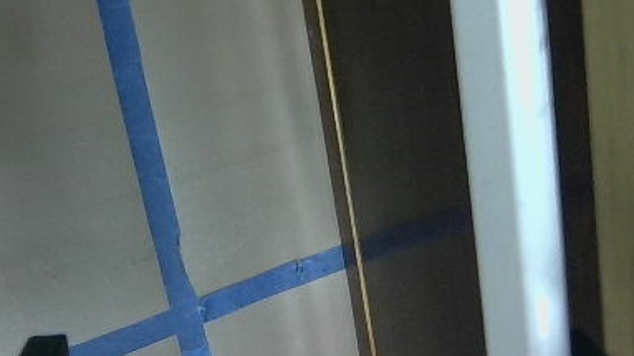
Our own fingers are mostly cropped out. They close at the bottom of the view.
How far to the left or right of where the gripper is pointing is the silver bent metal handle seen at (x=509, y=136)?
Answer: Right: 0.029 meters
